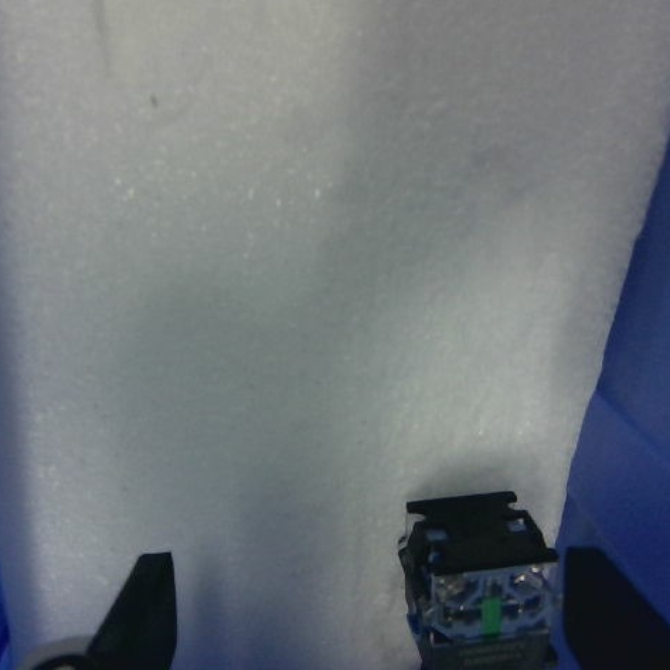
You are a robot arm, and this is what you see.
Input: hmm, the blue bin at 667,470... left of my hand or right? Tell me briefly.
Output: Compared with the jaws, the blue bin at 667,470 is off to the right.
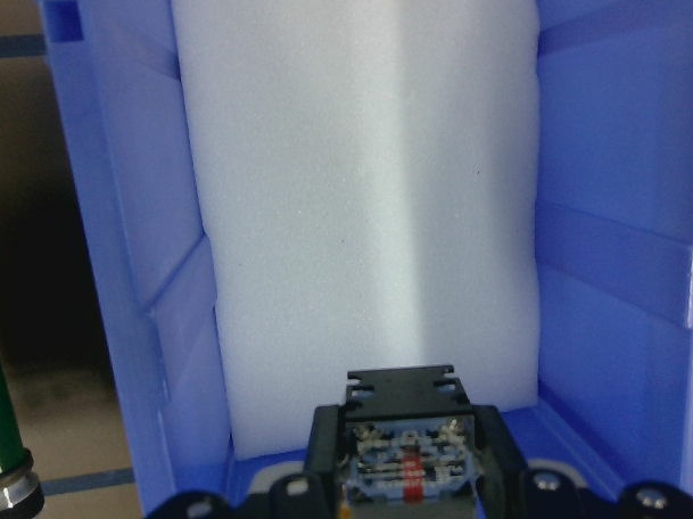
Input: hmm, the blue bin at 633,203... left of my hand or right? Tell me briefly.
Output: Compared with the jaws, the blue bin at 633,203 is off to the right.
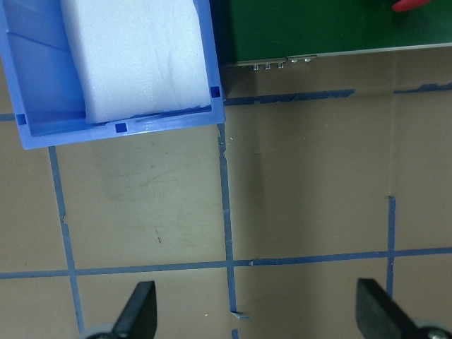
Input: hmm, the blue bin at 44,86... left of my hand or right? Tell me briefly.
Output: Compared with the jaws, the blue bin at 44,86 is off to the left.
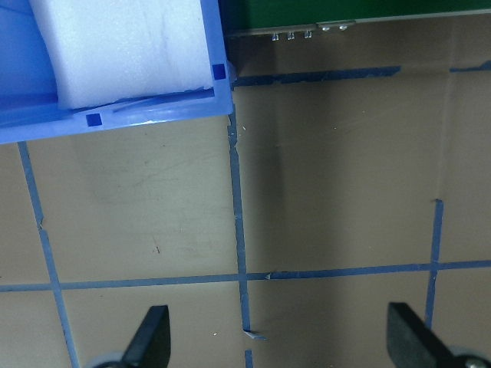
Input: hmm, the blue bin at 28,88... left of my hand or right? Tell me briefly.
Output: Compared with the jaws, the blue bin at 28,88 is off to the left.
